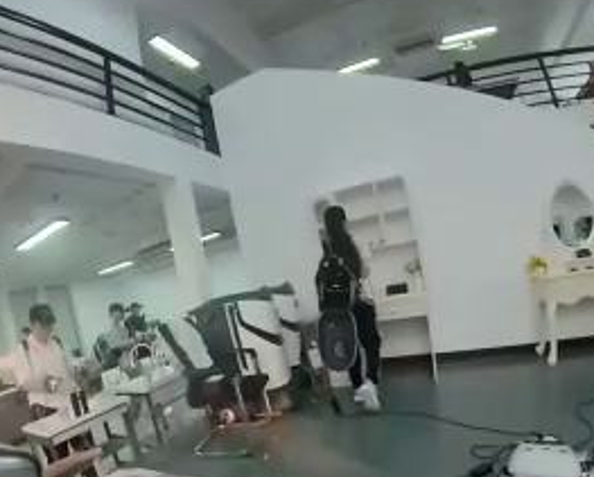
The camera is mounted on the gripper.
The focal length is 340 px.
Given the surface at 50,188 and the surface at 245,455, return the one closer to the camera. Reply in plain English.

The surface at 245,455 is the nearer one.

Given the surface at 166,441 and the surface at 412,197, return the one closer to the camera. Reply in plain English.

The surface at 166,441 is the nearer one.

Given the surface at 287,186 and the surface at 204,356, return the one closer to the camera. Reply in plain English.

The surface at 204,356 is the nearer one.

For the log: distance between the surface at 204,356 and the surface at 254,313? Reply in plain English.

Best guess: 2.0ft.

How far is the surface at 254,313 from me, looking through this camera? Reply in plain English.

It's 8.8ft away.

